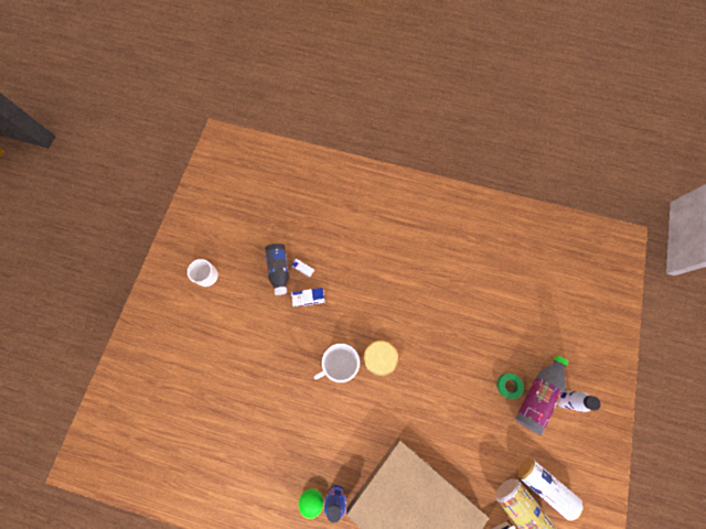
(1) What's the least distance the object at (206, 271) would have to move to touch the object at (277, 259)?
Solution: around 14 cm
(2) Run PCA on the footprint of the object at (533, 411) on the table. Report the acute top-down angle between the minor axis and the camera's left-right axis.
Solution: around 33°
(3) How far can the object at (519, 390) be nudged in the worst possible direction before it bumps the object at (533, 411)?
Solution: around 1 cm
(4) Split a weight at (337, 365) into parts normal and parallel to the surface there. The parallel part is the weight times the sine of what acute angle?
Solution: around 1°
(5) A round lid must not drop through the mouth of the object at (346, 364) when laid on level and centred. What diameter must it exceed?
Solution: around 8 cm
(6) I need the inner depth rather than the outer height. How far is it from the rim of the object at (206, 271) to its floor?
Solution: around 5 cm
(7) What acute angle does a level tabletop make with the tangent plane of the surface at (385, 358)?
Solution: around 0°
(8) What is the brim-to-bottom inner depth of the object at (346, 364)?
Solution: around 7 cm
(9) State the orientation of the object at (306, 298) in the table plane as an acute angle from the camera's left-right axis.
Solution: around 10°
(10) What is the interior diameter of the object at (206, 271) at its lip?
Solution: around 6 cm
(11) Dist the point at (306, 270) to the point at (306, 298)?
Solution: around 8 cm
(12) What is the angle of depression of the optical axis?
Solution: around 74°
